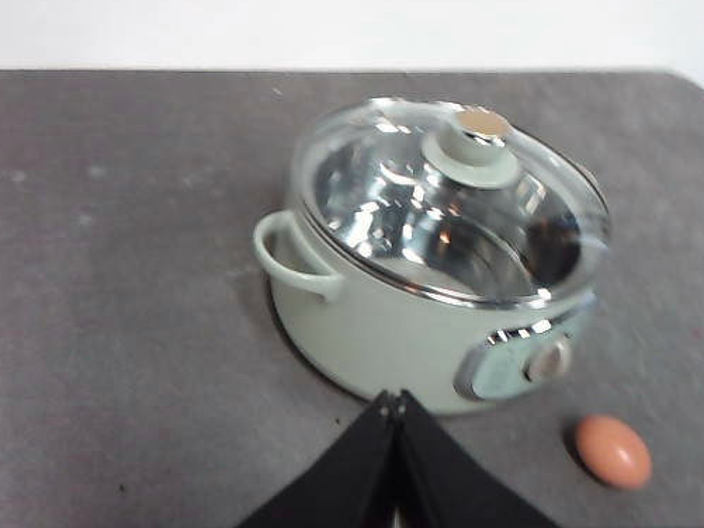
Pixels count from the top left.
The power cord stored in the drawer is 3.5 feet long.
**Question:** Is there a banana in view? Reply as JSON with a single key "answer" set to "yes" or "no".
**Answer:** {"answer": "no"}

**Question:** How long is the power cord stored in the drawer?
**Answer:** 3.5 feet

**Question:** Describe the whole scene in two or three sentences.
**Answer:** A pale green cooking pot with a clear glass lid stands on a dark grey surface, with a control panel and knob on its side. A brown egg lies near it at the lower right. The dark tips of a gripper reach in from the bottom edge.

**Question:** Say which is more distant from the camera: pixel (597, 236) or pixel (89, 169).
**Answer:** pixel (89, 169)

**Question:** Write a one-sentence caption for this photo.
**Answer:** A robot gripper approaches a pale electric pot and an egg on a dark table.

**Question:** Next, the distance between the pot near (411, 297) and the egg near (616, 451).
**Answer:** 0.206 metres

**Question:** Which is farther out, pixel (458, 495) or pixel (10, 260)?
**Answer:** pixel (10, 260)

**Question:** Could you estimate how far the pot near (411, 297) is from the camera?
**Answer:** 0.378 metres

